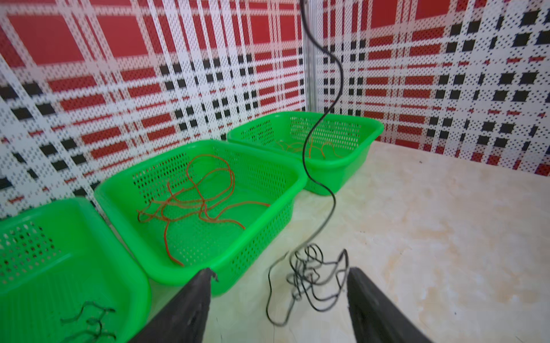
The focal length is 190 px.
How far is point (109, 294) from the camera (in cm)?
28.2
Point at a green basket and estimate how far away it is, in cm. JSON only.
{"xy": [264, 177], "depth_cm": 41.9}
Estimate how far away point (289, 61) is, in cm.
70.9
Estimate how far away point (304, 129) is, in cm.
64.0
